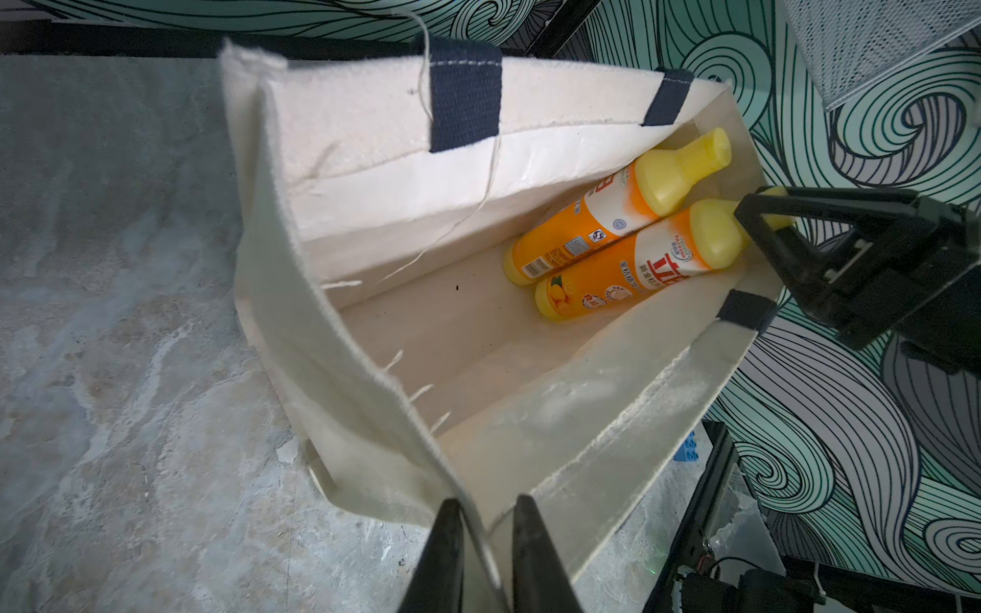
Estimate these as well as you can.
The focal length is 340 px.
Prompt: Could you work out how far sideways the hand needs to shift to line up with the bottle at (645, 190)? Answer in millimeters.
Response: 129 millimeters right

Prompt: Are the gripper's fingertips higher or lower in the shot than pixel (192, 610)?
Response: higher

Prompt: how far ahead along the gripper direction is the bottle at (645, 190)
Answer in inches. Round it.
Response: 9 inches

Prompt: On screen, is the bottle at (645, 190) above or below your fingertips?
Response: above

